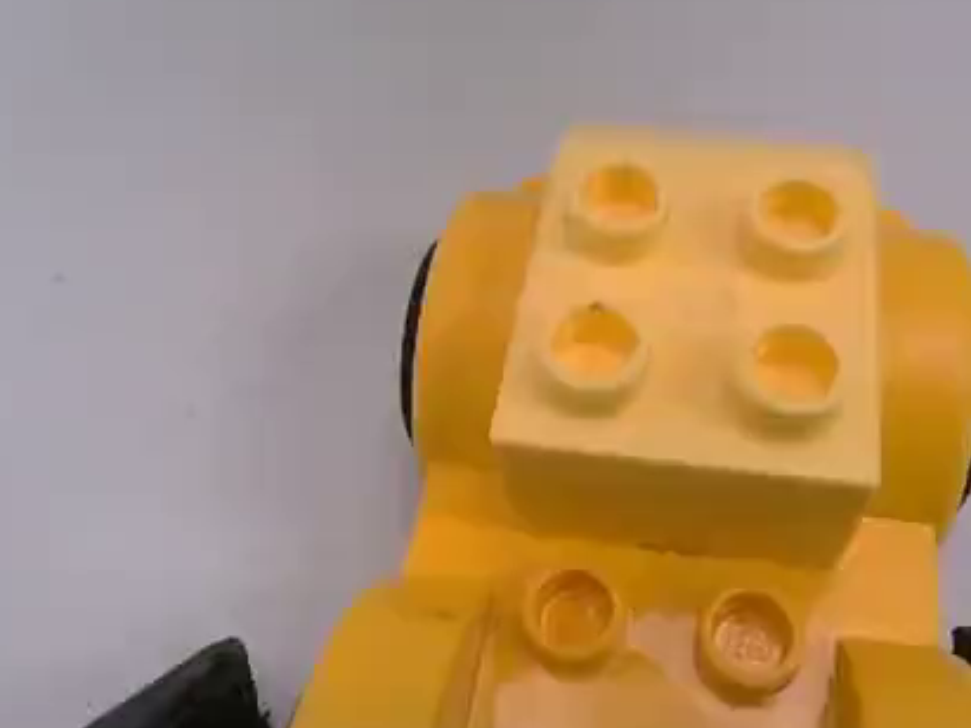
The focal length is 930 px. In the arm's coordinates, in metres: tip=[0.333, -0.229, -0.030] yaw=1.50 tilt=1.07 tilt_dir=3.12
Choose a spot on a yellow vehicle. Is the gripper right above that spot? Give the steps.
Yellow vehicle: at (683, 488)
Going straight down, the gripper lands at: (603, 686)
Gap right in the image ≈ 0.008 m
Gap up in the image ≈ 0.009 m
Image right, in the arm's axes = (cos(yaw), sin(yaw)) = (cos(1.50), sin(1.50)) = (0.071, 0.997)
Image up, in the arm's axes = (-sin(yaw), cos(yaw)) = (-0.997, 0.071)
Move = gap right · image right + gap up · image up = 0.008 · (0.071, 0.997) + 0.009 · (-0.997, 0.071) = (-0.008, 0.009) m
Target = tip + move = (0.333, -0.229) + (-0.008, 0.009) = (0.325, -0.220) m
Distance to move = √((-0.008)² + 0.009²) = 0.012 m
Lined up (within 0.02 m)? 0.012 < 0.02, so yes
